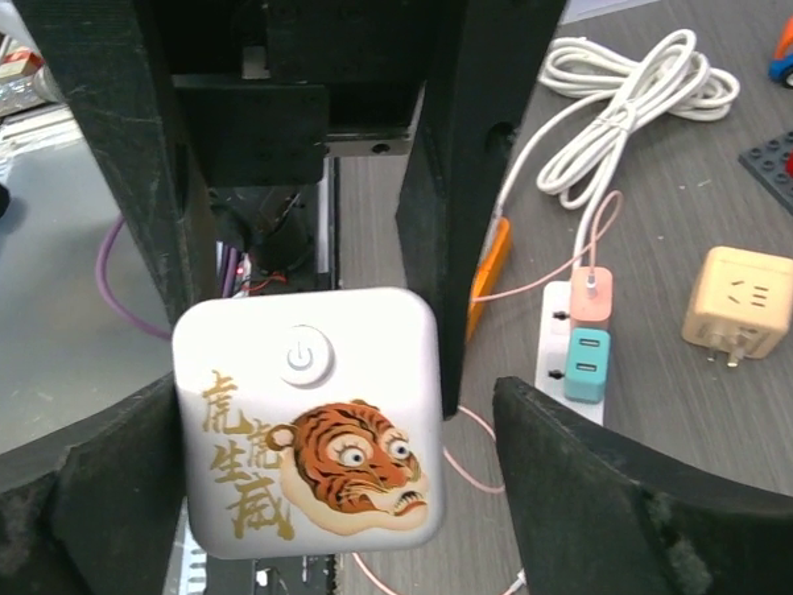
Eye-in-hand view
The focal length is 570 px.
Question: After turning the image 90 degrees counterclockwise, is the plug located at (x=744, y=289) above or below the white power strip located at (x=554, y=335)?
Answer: above

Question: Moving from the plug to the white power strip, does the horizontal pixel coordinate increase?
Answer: no

